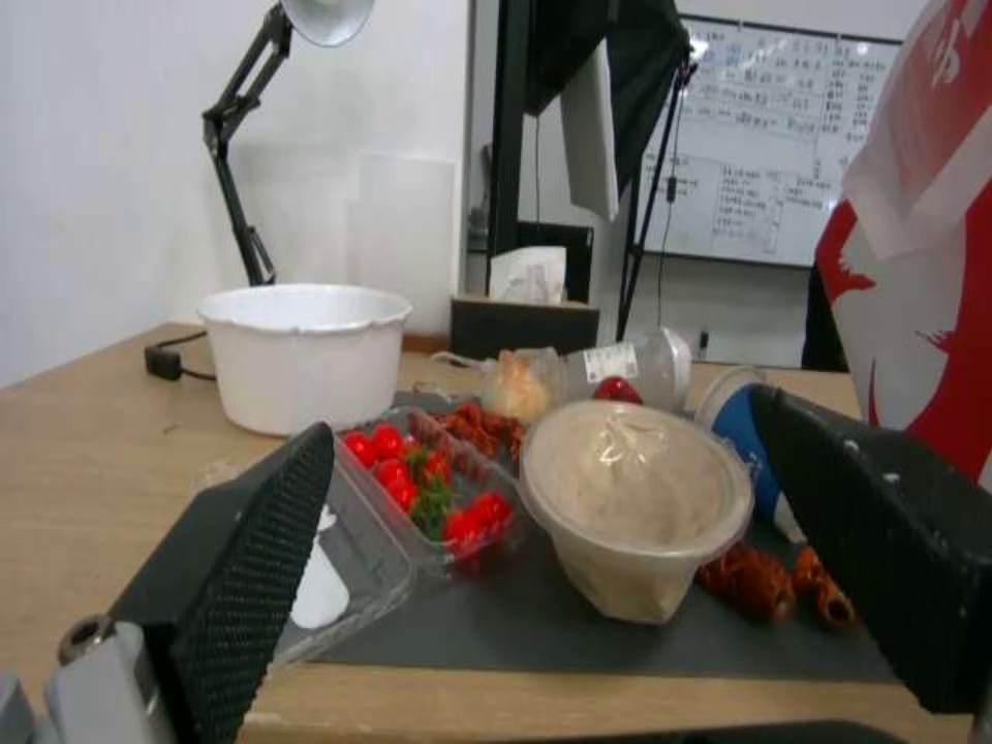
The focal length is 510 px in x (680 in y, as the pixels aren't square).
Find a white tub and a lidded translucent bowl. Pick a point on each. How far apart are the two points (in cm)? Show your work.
White tub: at (300, 350), depth ~ 46.4 cm
Lidded translucent bowl: at (631, 505), depth ~ 36.3 cm
Offset across the image ~ 29.4 cm
Depth offset = 46.4 - 36.3 = 10.1 cm
Distance = sqrt(offset across the image**2 + depth offset**2) = sqrt(29.4**2 + 10.1**2) = 31.1 cm
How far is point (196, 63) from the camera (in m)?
0.758
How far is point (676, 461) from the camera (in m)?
0.384
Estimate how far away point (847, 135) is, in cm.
261.9
